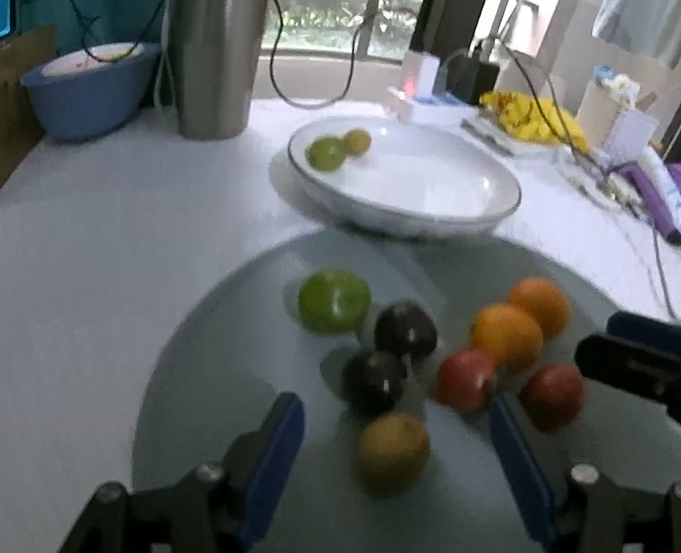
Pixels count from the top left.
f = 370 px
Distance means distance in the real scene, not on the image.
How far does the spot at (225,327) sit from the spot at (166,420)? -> about 5.3 centimeters
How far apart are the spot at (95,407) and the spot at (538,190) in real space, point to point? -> about 39.9 centimeters
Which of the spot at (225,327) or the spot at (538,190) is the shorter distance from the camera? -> the spot at (225,327)
